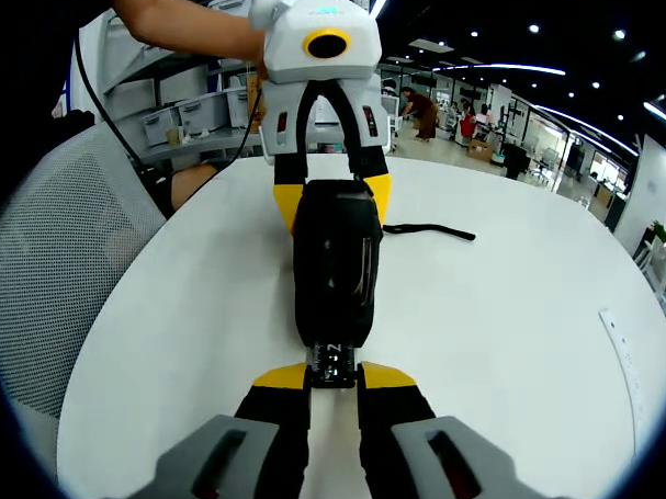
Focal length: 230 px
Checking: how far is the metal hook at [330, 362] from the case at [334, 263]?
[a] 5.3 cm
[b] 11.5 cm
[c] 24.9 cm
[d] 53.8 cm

[a] 5.3 cm

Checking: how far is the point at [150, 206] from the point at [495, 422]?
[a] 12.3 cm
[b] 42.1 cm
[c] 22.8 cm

[b] 42.1 cm

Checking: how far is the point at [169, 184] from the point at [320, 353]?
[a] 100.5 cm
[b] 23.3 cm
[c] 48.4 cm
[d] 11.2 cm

[a] 100.5 cm

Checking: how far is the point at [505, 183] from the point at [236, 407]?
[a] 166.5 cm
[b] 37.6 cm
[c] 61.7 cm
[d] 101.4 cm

[c] 61.7 cm

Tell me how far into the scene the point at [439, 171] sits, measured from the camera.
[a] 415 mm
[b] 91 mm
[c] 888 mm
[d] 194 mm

[a] 415 mm

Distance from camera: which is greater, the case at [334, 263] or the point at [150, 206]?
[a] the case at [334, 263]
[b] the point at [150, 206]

[b] the point at [150, 206]

